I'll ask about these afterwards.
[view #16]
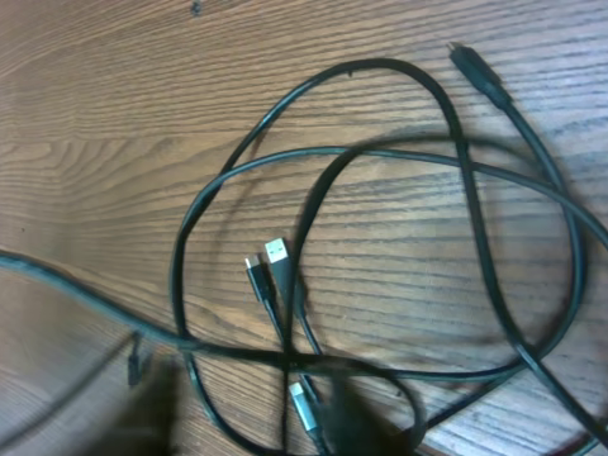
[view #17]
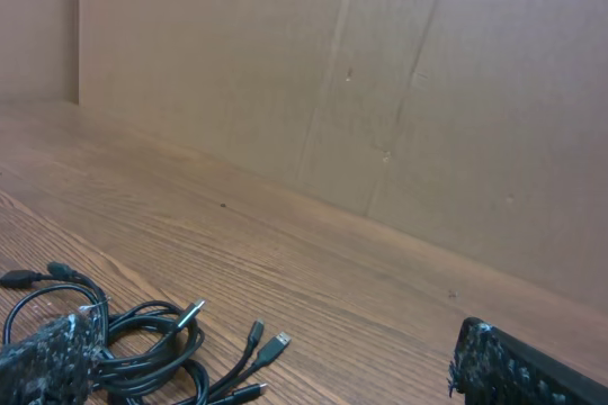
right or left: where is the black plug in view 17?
left
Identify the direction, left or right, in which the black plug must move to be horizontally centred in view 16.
left
